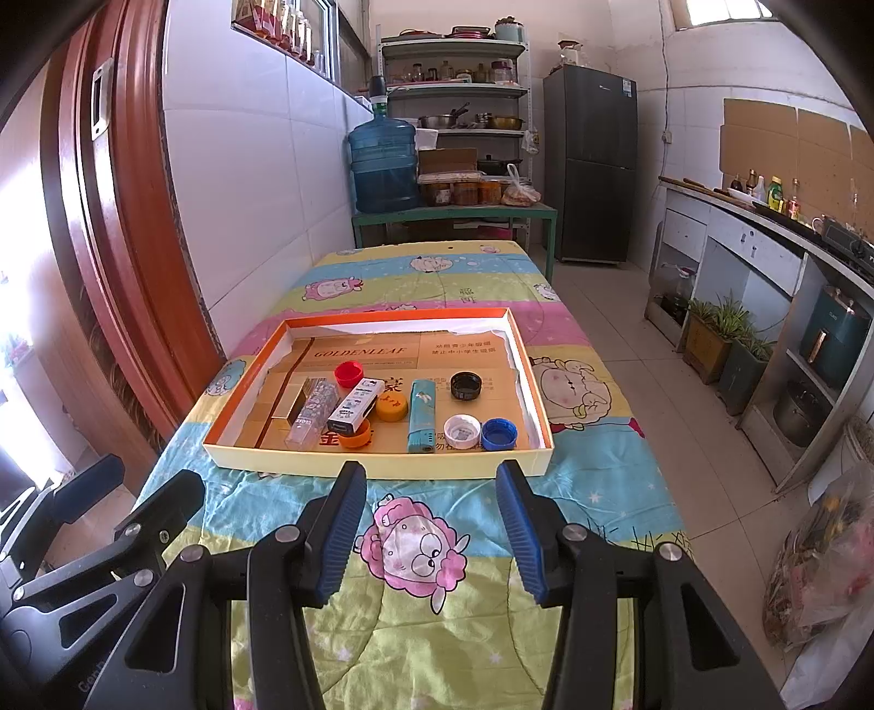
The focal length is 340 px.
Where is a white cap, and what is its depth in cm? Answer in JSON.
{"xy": [462, 432], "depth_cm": 28.5}
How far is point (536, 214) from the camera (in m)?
1.152
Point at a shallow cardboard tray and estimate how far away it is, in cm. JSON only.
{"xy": [377, 465], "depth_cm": 24.1}
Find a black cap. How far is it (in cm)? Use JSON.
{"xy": [466, 385], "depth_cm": 32.3}
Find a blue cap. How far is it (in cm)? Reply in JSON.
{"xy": [498, 435], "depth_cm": 27.9}
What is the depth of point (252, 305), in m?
0.497
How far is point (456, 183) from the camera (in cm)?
116.5
